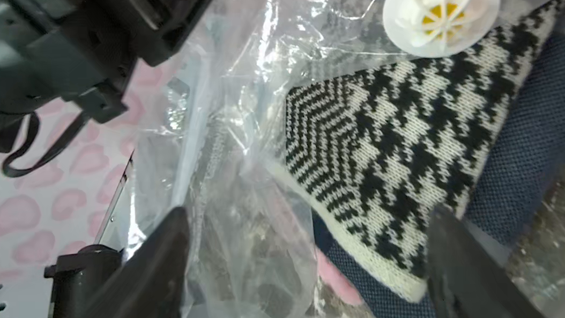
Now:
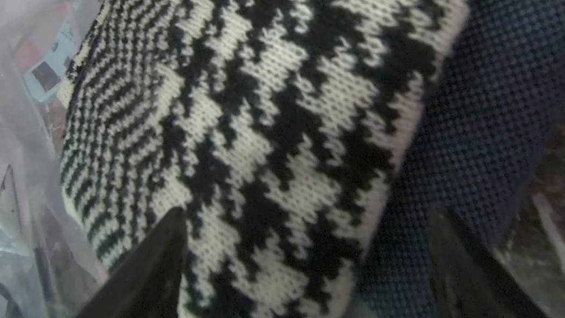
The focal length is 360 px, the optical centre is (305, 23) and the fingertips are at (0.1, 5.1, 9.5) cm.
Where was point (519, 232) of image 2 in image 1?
[559, 193]
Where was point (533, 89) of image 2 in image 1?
[564, 107]
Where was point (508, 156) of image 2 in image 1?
[551, 140]
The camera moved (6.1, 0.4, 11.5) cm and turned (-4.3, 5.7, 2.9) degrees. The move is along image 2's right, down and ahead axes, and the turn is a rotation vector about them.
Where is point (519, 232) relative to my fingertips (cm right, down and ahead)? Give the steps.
Match in image 1: (559, 193)
Lens distortion: small
With the camera's turn undone = (559, 193) rotated by (4.3, -5.7, -2.9) degrees = (509, 141)
Shift in y = 141 - 232 = -91 px
Pixels from centre = 141 - 23 = 118 px
Depth = (focal length × move down - pixels from centre × move ahead) / shift = (360 × 0.4 - 118 × 11.5) / (-91) = (144 - 1357) / (-91) = -1213 / (-91) = 13.3 cm
Right of the camera ≈ 7.9 cm
Down from the camera ≈ 7.2 cm
From the fingertips = (right, down, depth) - fingertips = (7.9, 7.2, 13.3) - (0.1, 5.1, 9.5) = (7.8, 2.1, 3.8) cm
Between the fingers? no
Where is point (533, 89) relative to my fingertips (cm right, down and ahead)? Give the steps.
Match in image 1: (564, 107)
Lens distortion: small, but non-square pixels can throw off triangulation
Depth ≈ 9.8 cm
Right of the camera = (x - centre x) × depth / focal length = (533 - 305) × 9.8 / 360 = 6.2 cm
Down from the camera = (y - centre y) × depth / focal length = (89 - 23) × 9.8 / 360 = 1.8 cm
From the fingertips = (right, down, depth) - fingertips = (6.2, 1.8, 9.8) - (0.1, 5.1, 9.5) = (6.1, -3.3, 0.3) cm
Between the fingers? no
